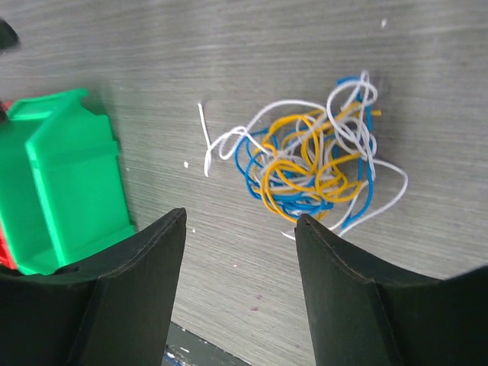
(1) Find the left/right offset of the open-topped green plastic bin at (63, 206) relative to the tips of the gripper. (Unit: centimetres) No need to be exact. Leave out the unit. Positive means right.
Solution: -15
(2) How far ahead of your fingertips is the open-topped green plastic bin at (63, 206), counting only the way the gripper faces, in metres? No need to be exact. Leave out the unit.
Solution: 0.06
